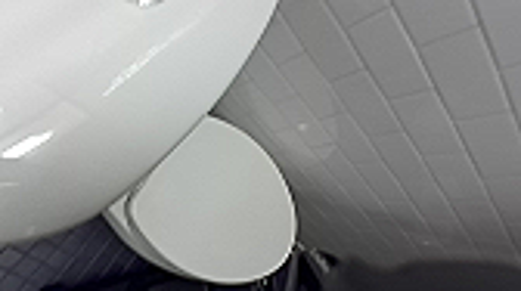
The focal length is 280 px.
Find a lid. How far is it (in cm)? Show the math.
Position in the image: (218, 202)
Edges: (163, 265), (271, 164)
Span in the image = √((271 − 163)² + (265 − 164)²) = 148 px
Real span ≈ 37.0 cm
Distance = focal length × real span ÷ span in the image = 280 × 37.0 ÷ 148 = 70.0 cm
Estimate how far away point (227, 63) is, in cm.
25.1
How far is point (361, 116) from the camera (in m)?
0.553
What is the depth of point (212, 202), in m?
0.667
